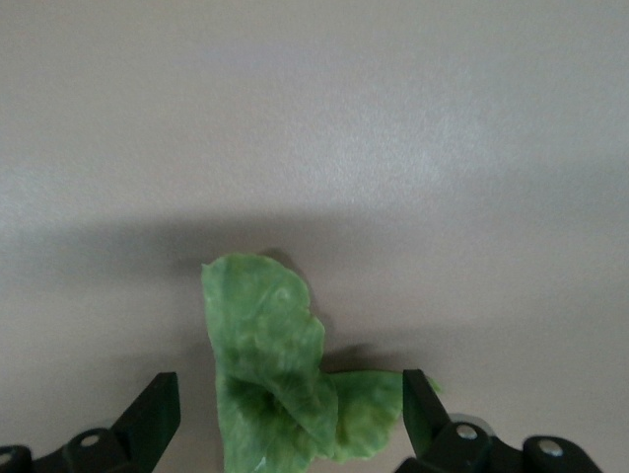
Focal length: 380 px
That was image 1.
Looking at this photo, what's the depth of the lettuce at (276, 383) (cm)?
It's 16.7 cm away.
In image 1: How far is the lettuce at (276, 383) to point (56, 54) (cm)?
It comes to 17.6 cm.
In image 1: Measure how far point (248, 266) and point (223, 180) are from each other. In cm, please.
My estimate is 4.2 cm.
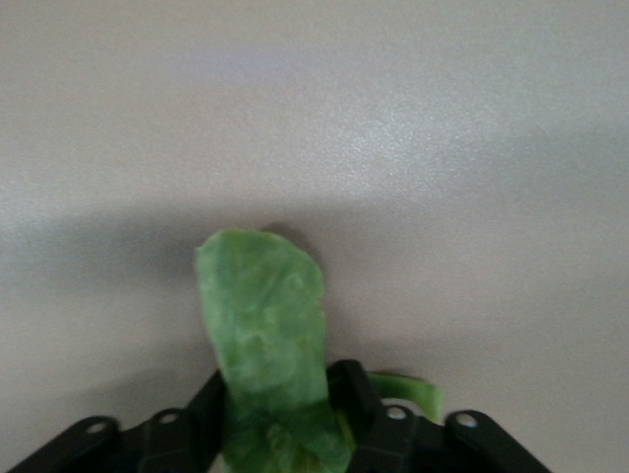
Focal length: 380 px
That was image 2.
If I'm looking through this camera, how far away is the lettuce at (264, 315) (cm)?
12.0 cm, roughly.
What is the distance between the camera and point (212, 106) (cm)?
Maybe 14.0 cm.
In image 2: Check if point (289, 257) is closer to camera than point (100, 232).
yes
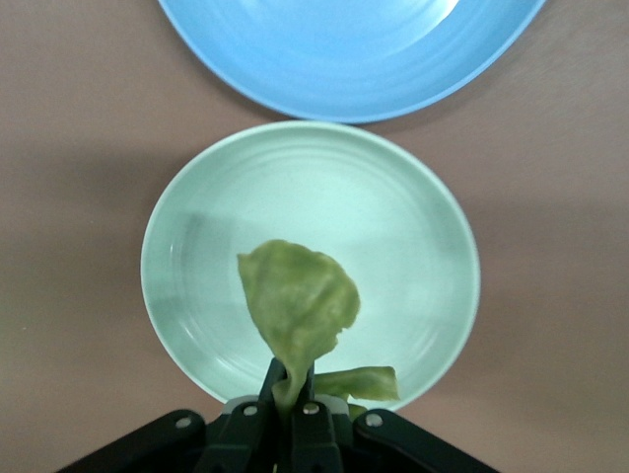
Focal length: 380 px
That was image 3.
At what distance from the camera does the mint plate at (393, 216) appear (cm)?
I'd say 22.0 cm.
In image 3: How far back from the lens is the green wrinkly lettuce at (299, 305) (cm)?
Roughly 13.7 cm.
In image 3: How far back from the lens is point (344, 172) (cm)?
Maybe 21.4 cm.
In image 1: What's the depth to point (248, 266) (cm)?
It's 16.9 cm away.
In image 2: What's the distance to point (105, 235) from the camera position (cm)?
The depth is 14.4 cm.
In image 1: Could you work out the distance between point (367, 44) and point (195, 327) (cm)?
The distance is about 15.3 cm.
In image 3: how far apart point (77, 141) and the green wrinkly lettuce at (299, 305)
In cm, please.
Just about 19.0 cm.
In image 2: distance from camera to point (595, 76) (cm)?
The camera is 14.0 cm from point (595, 76).
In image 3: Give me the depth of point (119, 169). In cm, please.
The depth is 23.7 cm.
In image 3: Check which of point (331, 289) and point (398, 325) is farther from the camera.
I'd go with point (398, 325).
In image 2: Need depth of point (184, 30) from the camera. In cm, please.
I'd say 13.7 cm.
